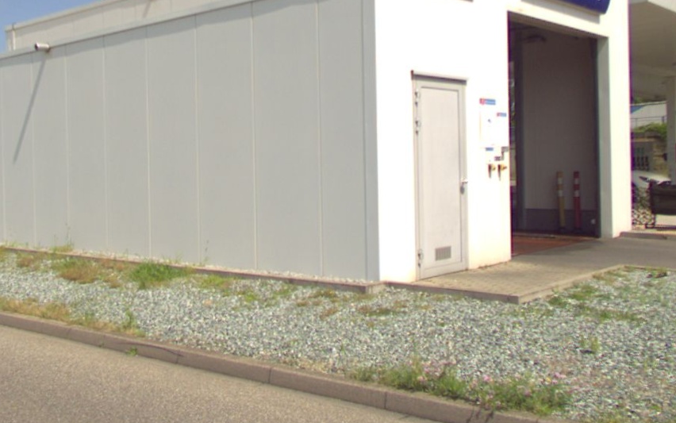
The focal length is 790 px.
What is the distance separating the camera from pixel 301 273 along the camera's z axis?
901cm

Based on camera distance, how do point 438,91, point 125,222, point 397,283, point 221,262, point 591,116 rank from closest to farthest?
point 397,283 < point 438,91 < point 221,262 < point 125,222 < point 591,116

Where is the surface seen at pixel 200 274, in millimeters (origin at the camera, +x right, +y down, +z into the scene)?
(-1664, 736, 9441)

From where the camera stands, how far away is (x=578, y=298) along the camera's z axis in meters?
7.83

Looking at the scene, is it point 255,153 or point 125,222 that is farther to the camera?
point 125,222

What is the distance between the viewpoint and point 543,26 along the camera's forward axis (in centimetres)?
1188

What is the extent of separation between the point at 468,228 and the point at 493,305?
2.29 m

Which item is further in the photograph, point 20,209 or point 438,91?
point 20,209

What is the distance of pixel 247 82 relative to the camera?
30.7 ft

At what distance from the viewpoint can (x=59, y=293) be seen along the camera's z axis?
9.22 metres

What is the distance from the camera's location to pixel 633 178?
46.3 feet

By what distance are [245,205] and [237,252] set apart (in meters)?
0.59

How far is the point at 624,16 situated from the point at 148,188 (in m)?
8.49

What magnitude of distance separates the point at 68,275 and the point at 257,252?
260 cm

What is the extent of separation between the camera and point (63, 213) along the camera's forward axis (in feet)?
39.0

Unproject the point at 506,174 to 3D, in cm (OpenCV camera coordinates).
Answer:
(211, -46, 1048)

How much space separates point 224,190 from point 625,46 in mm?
7856

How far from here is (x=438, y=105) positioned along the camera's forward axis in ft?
30.2

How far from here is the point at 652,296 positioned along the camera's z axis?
26.4ft

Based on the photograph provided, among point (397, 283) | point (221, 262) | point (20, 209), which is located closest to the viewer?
point (397, 283)

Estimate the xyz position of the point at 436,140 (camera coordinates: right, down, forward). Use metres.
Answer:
(1.09, -0.79, 9.12)

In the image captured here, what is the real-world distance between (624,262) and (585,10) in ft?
12.7

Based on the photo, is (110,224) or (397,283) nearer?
(397,283)
